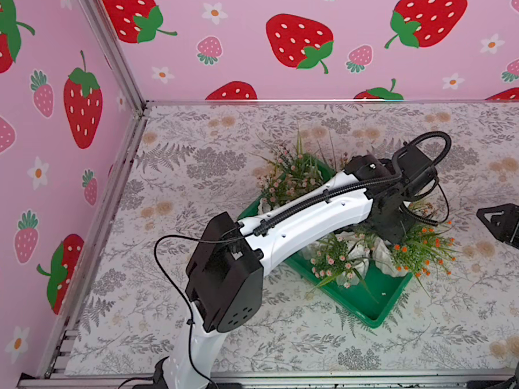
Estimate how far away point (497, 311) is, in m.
0.862
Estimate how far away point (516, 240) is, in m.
0.699
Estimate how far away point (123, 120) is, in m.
1.234
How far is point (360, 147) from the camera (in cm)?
113.9
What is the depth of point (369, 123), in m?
1.190
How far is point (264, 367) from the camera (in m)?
0.801
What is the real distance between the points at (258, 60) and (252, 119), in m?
0.167
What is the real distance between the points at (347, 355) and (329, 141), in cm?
53.7
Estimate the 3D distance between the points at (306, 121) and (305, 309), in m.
0.521
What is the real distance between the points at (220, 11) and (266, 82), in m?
0.245
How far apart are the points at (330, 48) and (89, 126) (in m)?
0.634
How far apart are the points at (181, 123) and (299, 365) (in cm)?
70.5
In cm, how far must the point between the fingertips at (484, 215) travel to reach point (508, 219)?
8.7
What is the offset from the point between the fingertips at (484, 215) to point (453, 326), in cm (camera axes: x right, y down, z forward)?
-4.5, 22.9, 4.5
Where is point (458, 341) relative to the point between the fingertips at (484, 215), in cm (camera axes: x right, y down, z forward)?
-4.2, 25.1, 2.4
